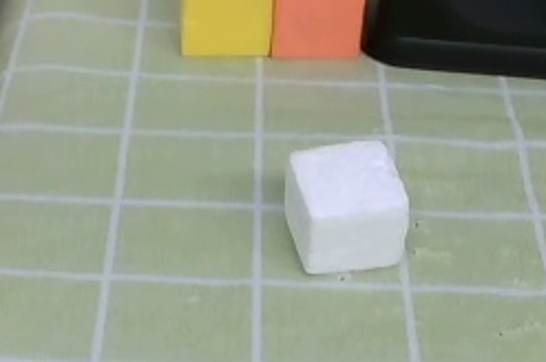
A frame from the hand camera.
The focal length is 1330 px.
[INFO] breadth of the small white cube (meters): 0.042
